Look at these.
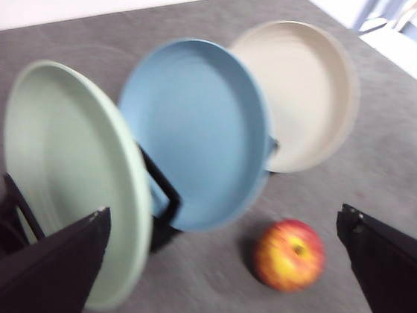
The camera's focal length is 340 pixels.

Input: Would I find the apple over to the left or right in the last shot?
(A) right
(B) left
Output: A
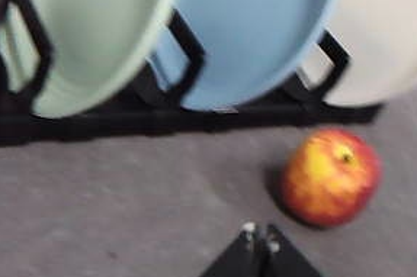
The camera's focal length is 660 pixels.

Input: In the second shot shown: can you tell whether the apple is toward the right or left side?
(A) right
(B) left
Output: A
